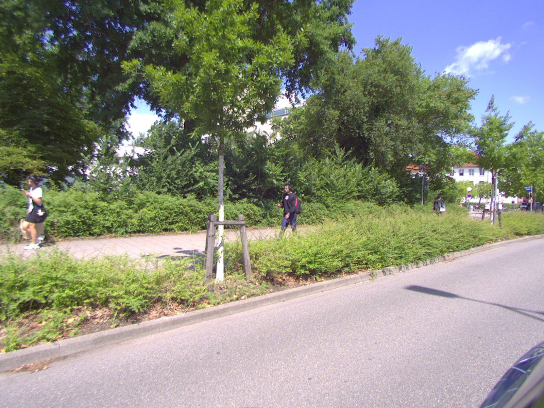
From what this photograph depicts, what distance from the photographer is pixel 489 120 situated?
14.8m

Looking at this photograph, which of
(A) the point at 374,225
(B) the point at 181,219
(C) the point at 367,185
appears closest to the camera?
(A) the point at 374,225

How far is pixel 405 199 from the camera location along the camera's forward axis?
24.8m

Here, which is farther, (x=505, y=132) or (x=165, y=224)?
(x=505, y=132)

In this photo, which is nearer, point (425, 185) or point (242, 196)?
point (242, 196)

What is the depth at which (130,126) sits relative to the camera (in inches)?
1193

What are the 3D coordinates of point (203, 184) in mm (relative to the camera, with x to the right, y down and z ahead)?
(-2426, -647, 11756)

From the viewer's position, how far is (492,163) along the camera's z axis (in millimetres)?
14378

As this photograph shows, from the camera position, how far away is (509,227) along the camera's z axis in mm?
15654

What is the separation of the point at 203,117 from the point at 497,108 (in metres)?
14.7

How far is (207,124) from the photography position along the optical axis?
513 centimetres

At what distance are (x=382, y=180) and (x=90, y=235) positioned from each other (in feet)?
60.0

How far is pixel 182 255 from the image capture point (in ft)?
24.7

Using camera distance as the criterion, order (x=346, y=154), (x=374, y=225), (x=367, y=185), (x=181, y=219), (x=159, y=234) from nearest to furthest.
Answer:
(x=374, y=225)
(x=159, y=234)
(x=181, y=219)
(x=367, y=185)
(x=346, y=154)

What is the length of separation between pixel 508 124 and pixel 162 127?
13.8m

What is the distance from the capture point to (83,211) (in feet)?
29.4

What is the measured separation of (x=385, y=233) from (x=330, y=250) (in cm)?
188

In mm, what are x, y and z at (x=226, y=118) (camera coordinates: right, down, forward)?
(-695, -1240, 5056)

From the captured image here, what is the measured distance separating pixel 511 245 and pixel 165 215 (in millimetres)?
11953

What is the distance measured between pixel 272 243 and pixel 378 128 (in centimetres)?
1804

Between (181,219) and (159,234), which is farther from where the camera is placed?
(181,219)

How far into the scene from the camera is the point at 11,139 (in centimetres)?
1521

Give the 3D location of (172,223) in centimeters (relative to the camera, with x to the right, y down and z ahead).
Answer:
(-328, 63, 1098)
